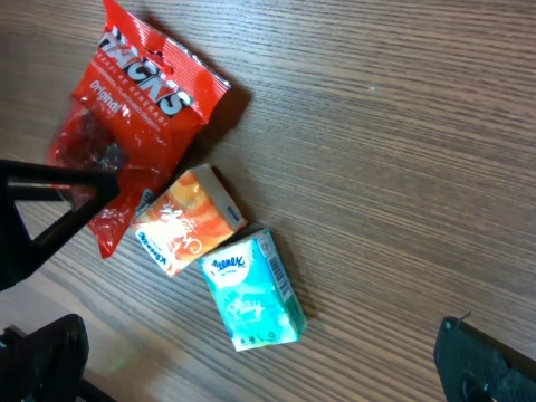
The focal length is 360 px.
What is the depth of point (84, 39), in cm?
28.8
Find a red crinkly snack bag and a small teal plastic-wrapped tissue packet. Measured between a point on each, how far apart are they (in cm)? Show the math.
Red crinkly snack bag: pixel (146, 95), depth ≈ 24.2 cm
Small teal plastic-wrapped tissue packet: pixel (243, 268), depth ≈ 23.6 cm
Offset across the image ≈ 13.2 cm
Depth offset = 24.2 - 23.6 = 0.6 cm
Straight-line distance = sqrt(offset across the image^2 + depth offset^2) = sqrt(13.2^2 + 0.6^2) = 13.2 cm
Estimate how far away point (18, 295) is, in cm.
42.4
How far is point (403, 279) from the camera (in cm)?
22.0
